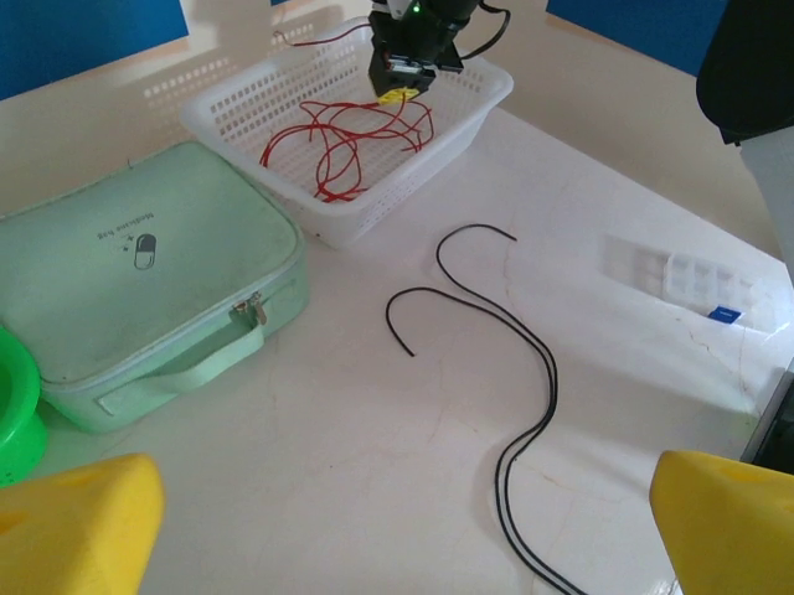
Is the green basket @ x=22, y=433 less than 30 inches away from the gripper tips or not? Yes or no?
yes

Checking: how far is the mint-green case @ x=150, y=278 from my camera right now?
16.8 inches

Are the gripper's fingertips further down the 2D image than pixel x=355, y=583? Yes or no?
no

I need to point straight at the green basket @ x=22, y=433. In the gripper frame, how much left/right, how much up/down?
10.6 inches to the left and 6.5 inches down

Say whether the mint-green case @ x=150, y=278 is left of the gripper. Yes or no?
yes

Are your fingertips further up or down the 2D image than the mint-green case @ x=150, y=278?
down

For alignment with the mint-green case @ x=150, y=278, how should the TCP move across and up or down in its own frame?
8.7 inches to the left and 3.9 inches down

